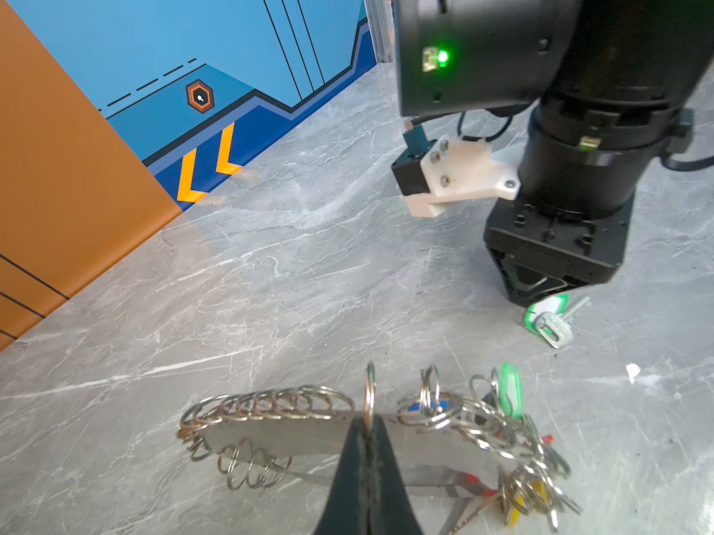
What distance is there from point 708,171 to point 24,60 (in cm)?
74.4

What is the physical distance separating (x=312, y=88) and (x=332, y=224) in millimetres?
418

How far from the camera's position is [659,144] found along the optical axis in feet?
0.406

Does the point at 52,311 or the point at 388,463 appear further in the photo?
the point at 52,311

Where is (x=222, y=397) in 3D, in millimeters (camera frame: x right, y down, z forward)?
(-116, 105, 269)

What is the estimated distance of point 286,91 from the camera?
609mm

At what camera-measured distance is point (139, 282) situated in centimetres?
41.5

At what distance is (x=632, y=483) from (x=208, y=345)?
0.340 m

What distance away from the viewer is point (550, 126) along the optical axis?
138mm

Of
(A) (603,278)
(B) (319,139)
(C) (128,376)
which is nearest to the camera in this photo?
(A) (603,278)

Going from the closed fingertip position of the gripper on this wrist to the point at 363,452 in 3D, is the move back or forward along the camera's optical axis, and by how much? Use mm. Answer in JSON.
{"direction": "back", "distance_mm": 17}

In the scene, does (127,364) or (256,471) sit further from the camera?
(127,364)

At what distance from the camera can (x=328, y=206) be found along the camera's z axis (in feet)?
1.322

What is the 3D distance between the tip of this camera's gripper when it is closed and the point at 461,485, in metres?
0.133

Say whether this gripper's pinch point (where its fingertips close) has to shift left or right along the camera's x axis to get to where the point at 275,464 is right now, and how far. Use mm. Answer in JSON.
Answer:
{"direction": "left", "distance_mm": 60}

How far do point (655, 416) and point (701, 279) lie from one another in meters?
0.114

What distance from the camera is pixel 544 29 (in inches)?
3.85

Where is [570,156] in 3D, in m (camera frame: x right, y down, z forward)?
(0.099, -0.048, 0.134)

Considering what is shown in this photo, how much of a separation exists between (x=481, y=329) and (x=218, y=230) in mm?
373

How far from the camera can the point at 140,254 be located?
1.512 feet

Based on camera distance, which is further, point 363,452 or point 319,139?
point 319,139

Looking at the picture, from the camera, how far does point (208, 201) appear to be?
1.652 ft

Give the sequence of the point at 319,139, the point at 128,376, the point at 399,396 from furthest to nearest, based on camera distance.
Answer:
the point at 319,139, the point at 128,376, the point at 399,396

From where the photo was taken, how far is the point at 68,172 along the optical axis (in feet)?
1.393

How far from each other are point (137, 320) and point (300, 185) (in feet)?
0.858

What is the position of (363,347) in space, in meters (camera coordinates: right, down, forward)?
(0.006, 0.064, 0.262)

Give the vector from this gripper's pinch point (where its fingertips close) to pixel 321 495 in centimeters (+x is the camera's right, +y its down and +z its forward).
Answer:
(-2.6, 9.3, 10.9)
